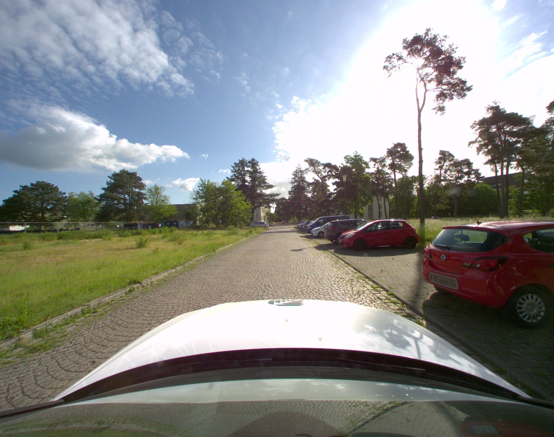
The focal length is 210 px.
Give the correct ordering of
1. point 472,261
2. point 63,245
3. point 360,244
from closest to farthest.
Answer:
point 472,261, point 360,244, point 63,245

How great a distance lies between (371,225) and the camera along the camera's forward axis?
10525 mm

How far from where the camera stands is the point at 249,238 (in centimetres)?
2051

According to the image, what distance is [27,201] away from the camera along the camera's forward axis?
66137 mm

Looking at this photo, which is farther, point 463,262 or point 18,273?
point 18,273

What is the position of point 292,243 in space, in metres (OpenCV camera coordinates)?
(1.10, 1.66, 14.37)

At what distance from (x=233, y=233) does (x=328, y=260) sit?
47.4 feet

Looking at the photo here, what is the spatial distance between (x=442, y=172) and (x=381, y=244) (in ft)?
233

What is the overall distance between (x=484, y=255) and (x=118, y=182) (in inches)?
3407

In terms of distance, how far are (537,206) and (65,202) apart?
6554 inches

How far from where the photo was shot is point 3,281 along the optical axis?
599 centimetres

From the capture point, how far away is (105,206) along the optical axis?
63783mm

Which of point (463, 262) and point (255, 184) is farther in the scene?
point (255, 184)

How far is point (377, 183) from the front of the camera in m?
75.6

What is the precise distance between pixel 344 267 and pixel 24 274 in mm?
9912

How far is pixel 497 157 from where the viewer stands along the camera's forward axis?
3683cm

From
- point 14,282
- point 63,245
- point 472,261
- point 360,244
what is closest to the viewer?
point 472,261

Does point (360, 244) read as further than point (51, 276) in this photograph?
Yes

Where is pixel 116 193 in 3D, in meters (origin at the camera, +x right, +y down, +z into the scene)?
(-47.98, -7.40, 65.48)

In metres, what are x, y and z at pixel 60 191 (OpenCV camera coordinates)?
(-74.64, -9.05, 76.01)

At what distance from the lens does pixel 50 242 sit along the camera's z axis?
19.8 meters

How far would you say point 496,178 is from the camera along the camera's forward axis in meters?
44.9

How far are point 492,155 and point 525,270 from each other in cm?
5116
